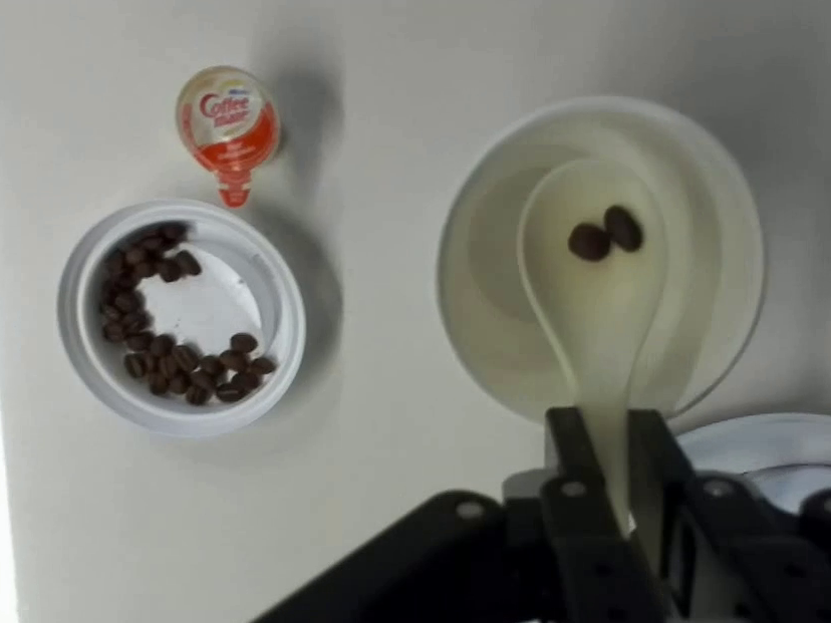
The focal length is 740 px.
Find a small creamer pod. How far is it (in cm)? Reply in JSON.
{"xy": [228, 115], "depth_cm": 25.6}
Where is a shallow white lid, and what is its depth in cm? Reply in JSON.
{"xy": [214, 297], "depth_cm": 29.8}
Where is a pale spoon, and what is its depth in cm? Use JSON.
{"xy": [597, 311], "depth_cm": 18.3}
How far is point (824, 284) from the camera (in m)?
0.305
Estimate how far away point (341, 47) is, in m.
0.277
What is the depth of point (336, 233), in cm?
29.4
